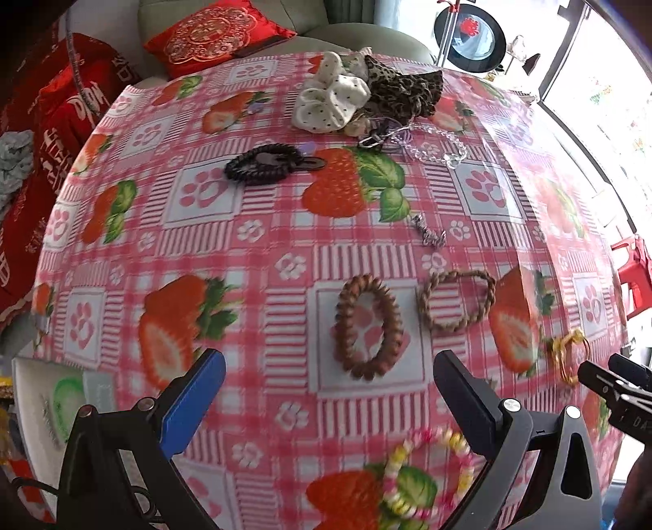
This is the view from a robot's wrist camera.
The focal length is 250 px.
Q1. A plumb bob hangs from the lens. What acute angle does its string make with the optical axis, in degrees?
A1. 22

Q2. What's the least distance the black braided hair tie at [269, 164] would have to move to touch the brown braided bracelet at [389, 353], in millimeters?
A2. 98

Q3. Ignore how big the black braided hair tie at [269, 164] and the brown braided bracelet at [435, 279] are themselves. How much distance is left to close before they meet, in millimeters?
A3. 126

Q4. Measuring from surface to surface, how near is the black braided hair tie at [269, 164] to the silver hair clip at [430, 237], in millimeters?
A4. 94

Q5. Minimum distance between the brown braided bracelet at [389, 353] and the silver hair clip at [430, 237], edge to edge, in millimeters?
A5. 48

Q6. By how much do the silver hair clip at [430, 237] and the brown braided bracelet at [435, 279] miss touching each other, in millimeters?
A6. 19

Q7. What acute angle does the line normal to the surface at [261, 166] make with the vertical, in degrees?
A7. 7

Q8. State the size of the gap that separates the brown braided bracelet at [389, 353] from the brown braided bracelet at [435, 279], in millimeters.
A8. 18

